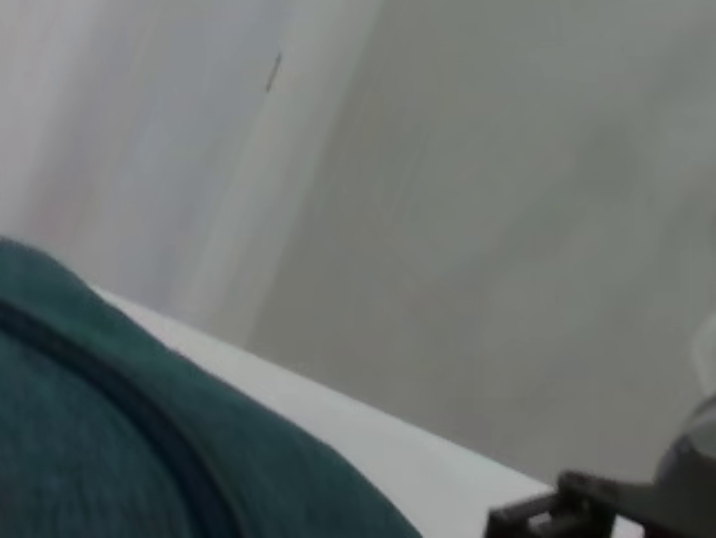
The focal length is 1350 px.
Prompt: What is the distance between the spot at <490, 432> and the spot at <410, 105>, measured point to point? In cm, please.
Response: 41.5 cm

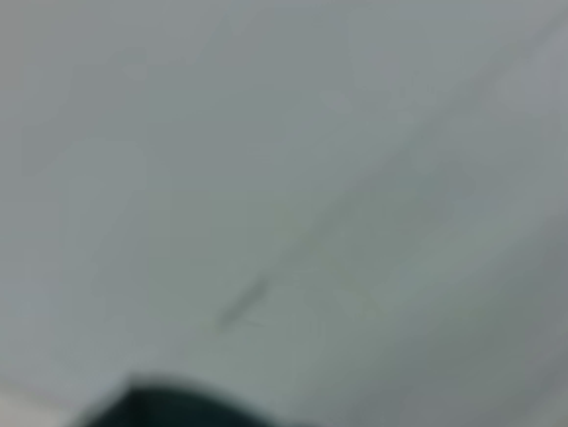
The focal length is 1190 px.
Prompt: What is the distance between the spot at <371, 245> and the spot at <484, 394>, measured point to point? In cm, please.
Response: 43.5 cm

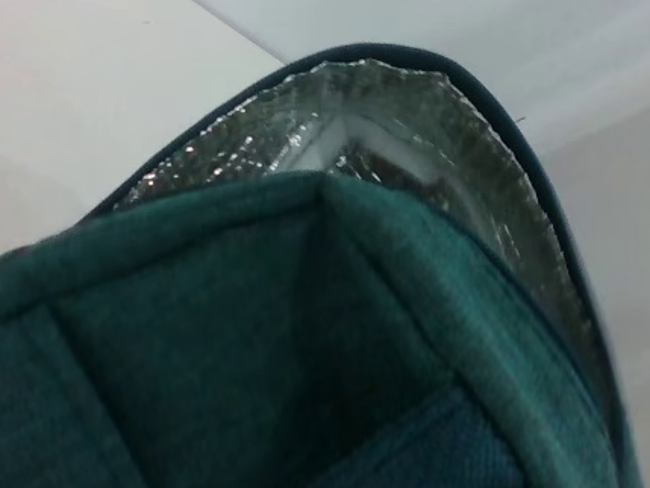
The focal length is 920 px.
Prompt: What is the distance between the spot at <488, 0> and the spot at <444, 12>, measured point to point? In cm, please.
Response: 4.5 cm

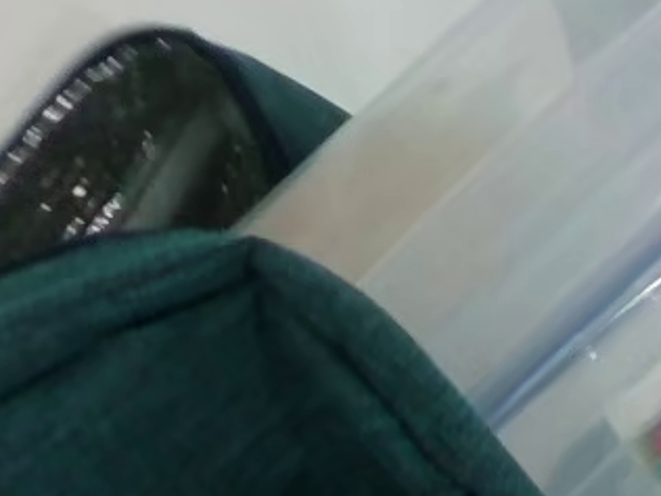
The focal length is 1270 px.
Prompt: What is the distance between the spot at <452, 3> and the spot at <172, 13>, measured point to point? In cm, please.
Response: 26.3 cm

